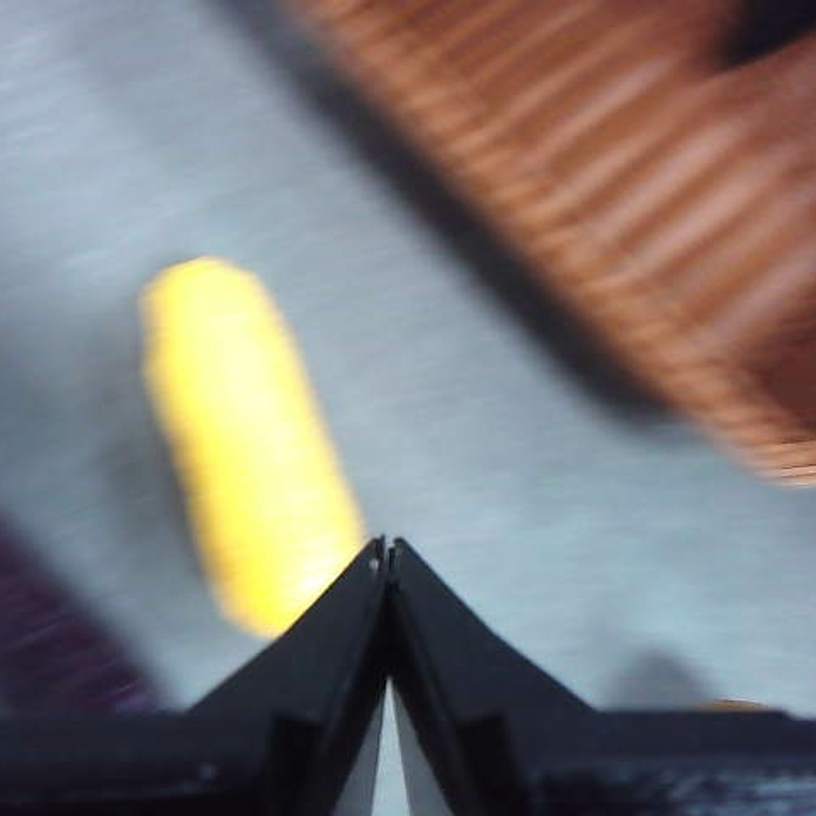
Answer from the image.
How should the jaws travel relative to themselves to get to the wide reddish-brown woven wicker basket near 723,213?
160 millimetres right; 30 millimetres up; 263 millimetres forward

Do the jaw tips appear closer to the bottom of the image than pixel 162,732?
no

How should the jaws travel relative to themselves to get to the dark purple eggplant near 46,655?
104 millimetres left; 82 millimetres down; 81 millimetres forward

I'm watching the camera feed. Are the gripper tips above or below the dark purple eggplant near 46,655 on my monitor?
above

